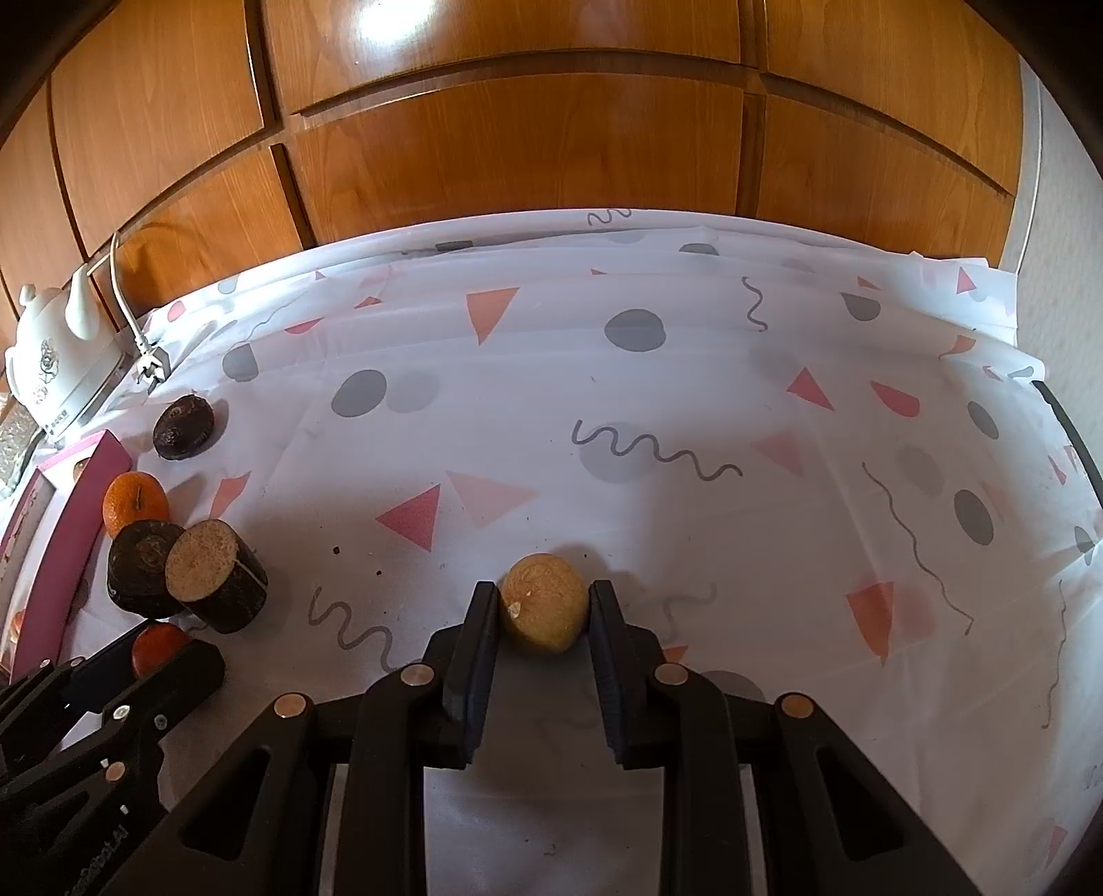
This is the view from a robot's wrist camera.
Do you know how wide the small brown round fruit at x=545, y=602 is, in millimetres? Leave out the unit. 24
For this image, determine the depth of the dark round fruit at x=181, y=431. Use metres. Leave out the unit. 0.17
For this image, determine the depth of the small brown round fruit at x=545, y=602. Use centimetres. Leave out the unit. 11
